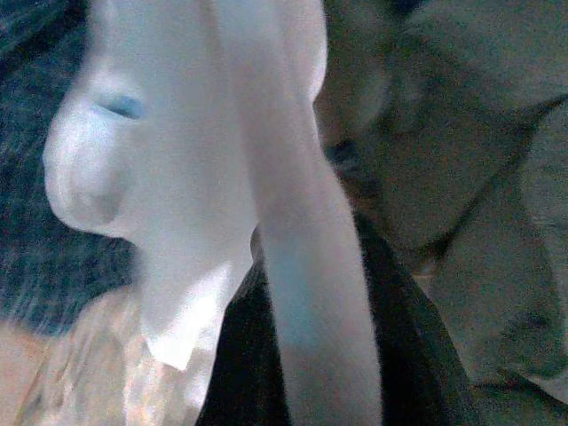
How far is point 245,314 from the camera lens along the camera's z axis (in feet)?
0.211

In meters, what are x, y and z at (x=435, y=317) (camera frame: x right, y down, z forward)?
(0.027, 0.019, 0.064)

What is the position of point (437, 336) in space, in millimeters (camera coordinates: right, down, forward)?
(26, 21, 61)

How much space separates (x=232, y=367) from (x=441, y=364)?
34 mm

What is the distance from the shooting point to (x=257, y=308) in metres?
0.064

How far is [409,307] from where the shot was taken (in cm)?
6.2

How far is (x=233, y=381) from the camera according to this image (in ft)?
0.187

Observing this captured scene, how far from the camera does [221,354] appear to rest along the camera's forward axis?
0.200 ft

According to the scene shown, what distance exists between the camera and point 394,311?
62 millimetres

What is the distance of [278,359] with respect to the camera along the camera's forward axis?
0.191 ft

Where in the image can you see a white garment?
(214, 160)

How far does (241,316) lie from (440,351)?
0.034 meters

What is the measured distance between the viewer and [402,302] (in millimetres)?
63
